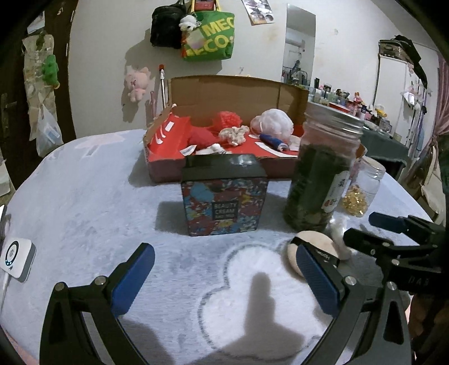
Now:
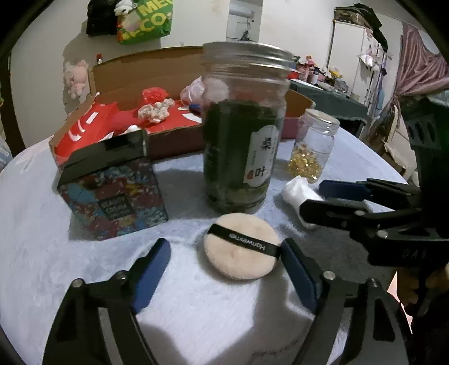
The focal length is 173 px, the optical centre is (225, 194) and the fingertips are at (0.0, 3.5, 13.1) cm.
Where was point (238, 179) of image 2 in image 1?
[318, 205]
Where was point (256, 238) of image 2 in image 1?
[324, 250]
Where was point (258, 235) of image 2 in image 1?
[325, 248]
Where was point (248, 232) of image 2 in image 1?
[319, 245]
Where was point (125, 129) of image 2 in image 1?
[207, 145]
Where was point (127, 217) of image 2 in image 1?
[228, 220]
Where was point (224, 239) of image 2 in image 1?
[302, 249]
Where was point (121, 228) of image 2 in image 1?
[217, 228]
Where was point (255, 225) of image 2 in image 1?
[323, 241]
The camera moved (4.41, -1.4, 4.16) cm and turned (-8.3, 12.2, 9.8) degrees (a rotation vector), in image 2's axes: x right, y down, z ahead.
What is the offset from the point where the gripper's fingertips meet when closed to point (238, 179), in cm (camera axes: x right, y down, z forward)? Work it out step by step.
Same point in image 1: (318, 205)
Lens distortion: too large to triangulate
Estimated depth ≈ 11.6 cm
Right of the camera = (x − centre x) × depth ÷ focal length = (238 − 225) × 11.6 ÷ 173 = 0.9 cm
Down from the camera = (y − centre y) × depth ÷ focal length = (179 − 194) × 11.6 ÷ 173 = -1.0 cm
Offset = (right, down, depth) − fingertips = (0.9, -1.0, 11.6) − (0.0, 3.5, 13.1) = (0.9, -4.5, -1.5) cm
Between the fingers? no
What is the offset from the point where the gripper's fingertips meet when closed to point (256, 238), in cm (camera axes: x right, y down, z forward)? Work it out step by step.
Same point in image 1: (324, 250)
Lens distortion: too large to triangulate
Estimated depth ≈ 11.4 cm
Right of the camera = (x − centre x) × depth ÷ focal length = (256 − 225) × 11.4 ÷ 173 = 2.0 cm
Down from the camera = (y − centre y) × depth ÷ focal length = (238 − 194) × 11.4 ÷ 173 = 2.9 cm
Offset = (right, down, depth) − fingertips = (2.0, 2.9, 11.4) − (0.0, 3.5, 13.1) = (2.0, -0.6, -1.7) cm
Between the fingers? maybe
